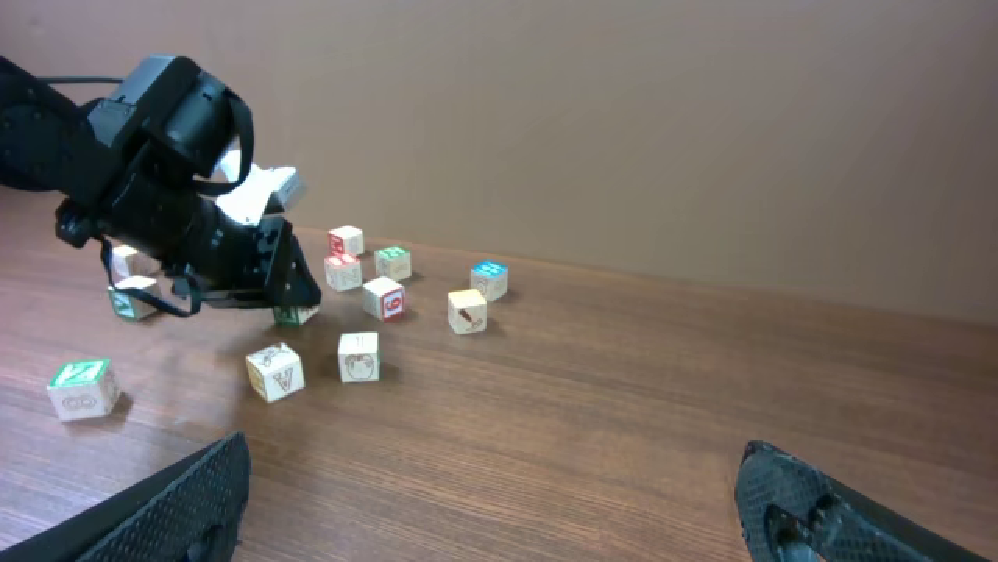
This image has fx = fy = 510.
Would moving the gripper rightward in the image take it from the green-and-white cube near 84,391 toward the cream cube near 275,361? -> Yes
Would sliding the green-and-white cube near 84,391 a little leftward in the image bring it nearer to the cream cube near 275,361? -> No
